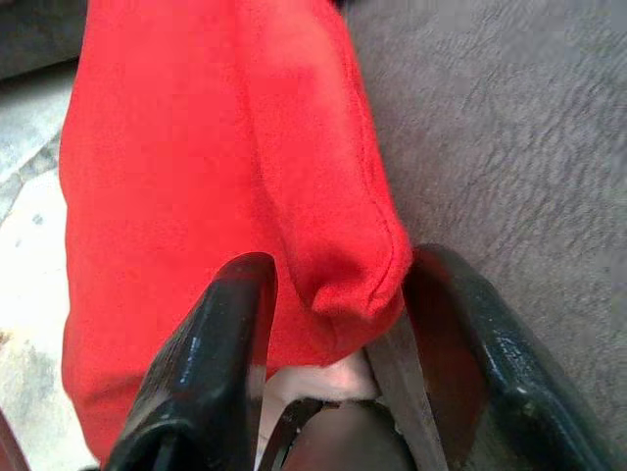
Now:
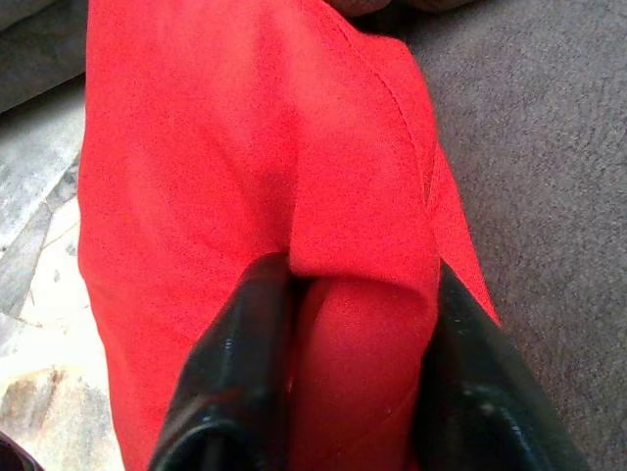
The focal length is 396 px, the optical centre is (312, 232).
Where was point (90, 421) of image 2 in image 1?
[32, 383]
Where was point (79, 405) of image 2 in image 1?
[22, 367]
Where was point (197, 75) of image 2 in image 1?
out of view
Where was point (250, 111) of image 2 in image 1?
out of view
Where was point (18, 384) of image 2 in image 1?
out of view
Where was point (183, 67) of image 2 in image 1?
out of view
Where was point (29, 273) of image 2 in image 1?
out of view
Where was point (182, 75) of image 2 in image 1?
out of view
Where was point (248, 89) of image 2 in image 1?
out of view
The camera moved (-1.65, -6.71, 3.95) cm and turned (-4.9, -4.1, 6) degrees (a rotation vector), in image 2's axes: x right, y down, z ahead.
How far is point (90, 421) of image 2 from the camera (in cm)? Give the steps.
In image 1: (32, 383)
Lens distortion: small
Without the rotation = (32, 383) rotated by (4.9, 4.1, -6) degrees = (94, 364)
Parallax in y = 364 - 421 = -57 px
Pixels from centre = 364 - 232 = 132 px
Depth = (focal length * move down - pixels from centre * move ahead) / parallax = (396 * (-6.71) - 132 * 3.95) / (-57) = (-2657.16 - 521.4) / (-57) = -3178.56 / (-57) = 55.8 cm
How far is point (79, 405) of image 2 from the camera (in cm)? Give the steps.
In image 1: (22, 367)
Lens distortion: small
Without the rotation = (22, 367) rotated by (4.9, 4.1, -6) degrees = (83, 351)
Parallax in y = 351 - 405 = -54 px
Pixels from centre = 351 - 232 = 119 px
Depth = (focal length * move down - pixels from centre * move ahead) / parallax = (396 * (-6.71) - 119 * 3.95) / (-54) = (-2657.16 - 470.05) / (-54) = -3127.21 / (-54) = 57.9 cm
